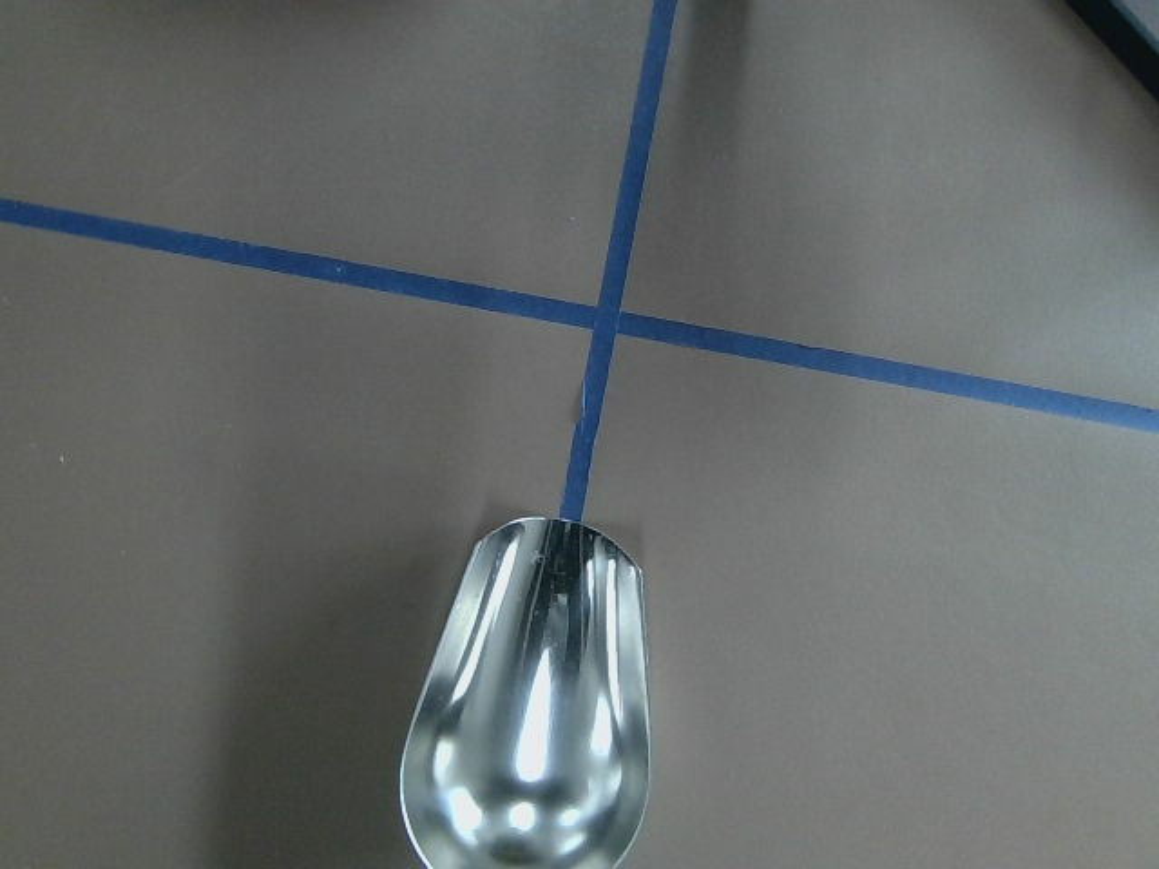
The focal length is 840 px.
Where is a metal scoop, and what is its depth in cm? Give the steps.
Pixel: (526, 755)
Edges: (422, 693), (645, 693)
Apparent size = 645 - 422 = 223 px
Physical size ≈ 9.1 cm
Distance from the camera = focal length * physical size / apparent size = 840 * 9.1 / 223 = 34.3 cm
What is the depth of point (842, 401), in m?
0.37
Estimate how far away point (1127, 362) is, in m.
0.37
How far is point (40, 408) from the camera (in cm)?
35.8
